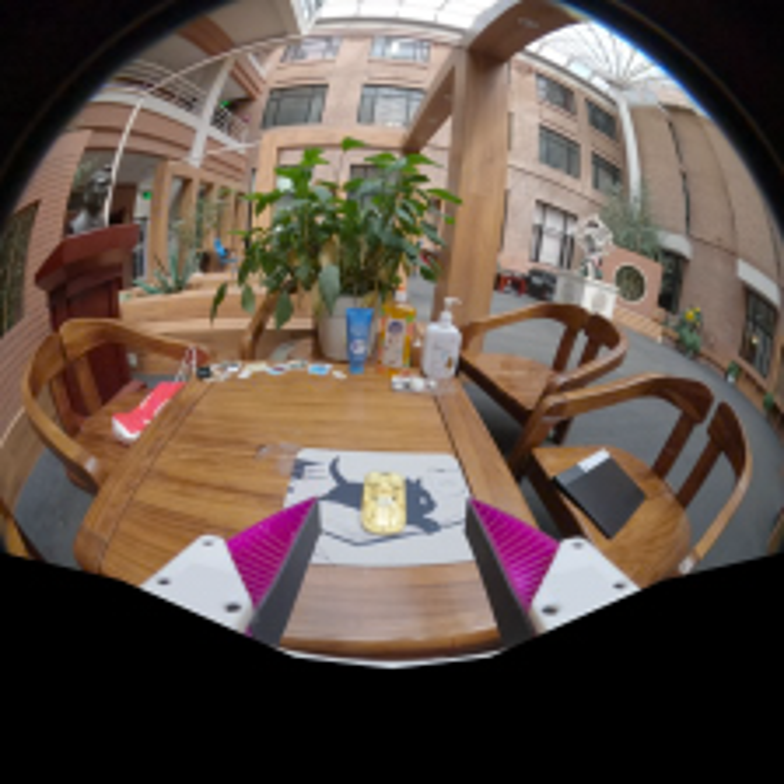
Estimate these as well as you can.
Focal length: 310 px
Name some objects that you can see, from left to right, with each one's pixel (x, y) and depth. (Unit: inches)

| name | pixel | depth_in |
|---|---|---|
| green potted plant | [351, 243] | 41.9 |
| blue tube | [358, 320] | 27.0 |
| yellow soap bar | [383, 509] | 14.4 |
| orange bottle | [400, 316] | 26.5 |
| gray cat placemat | [439, 491] | 16.3 |
| white pump bottle | [439, 358] | 28.7 |
| wooden chair | [516, 386] | 45.9 |
| white statue | [593, 236] | 179.5 |
| black folder | [596, 484] | 25.1 |

